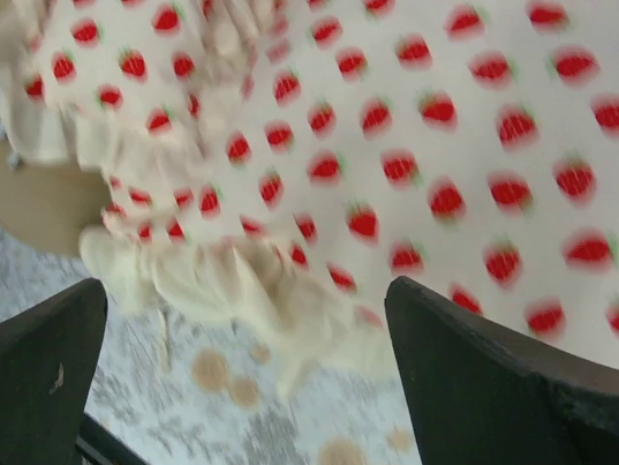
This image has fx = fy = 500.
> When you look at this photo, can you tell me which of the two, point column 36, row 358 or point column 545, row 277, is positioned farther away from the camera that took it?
Point column 545, row 277
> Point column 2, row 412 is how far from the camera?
0.082 m
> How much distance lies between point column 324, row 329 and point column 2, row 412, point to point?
0.241 m
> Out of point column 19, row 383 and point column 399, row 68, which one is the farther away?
Point column 399, row 68
